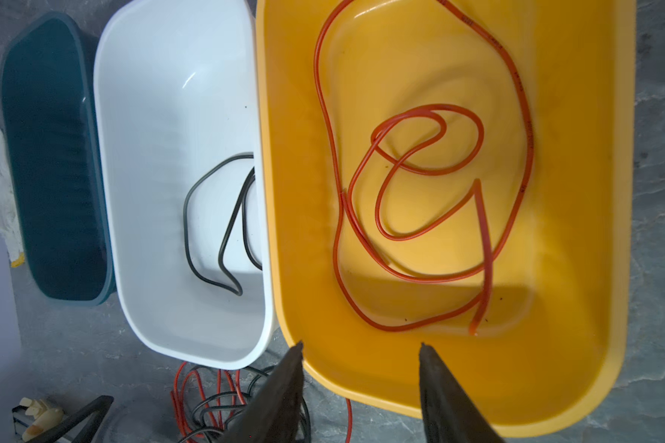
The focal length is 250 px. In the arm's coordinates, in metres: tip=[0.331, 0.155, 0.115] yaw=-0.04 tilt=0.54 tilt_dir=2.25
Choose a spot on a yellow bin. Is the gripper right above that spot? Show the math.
Yellow bin: at (581, 350)
Where the gripper would land: (406, 281)
Offset right in the picture ≈ 0.085 m
Offset up in the picture ≈ -0.007 m
Picture right, in the arm's axes = (cos(yaw), sin(yaw)) = (cos(-0.04), sin(-0.04)) = (0.999, -0.040)
Picture up, in the arm's axes = (-sin(yaw), cos(yaw)) = (0.040, 0.999)
Move = offset right · picture right + offset up · picture up = 0.085 · (0.999, -0.040) + (-0.007) · (0.040, 0.999) = (0.085, -0.010) m
Target = tip + move = (0.331, 0.155) + (0.085, -0.010) = (0.416, 0.145) m
Length of the move = √(0.085² + (-0.010)²) = 0.086 m
Lined up (within 0.02 m)? 0.086 ≥ 0.02, so no
